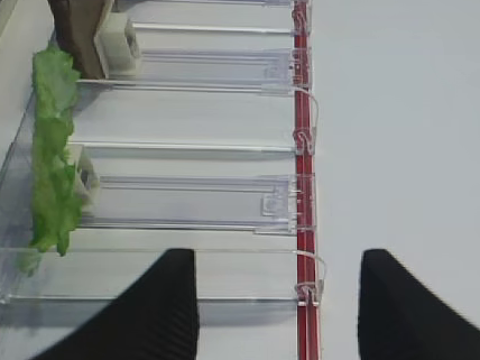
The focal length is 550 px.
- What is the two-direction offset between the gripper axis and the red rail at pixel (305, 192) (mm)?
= 16 right, then 73 down
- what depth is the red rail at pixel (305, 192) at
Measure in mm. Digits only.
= 340
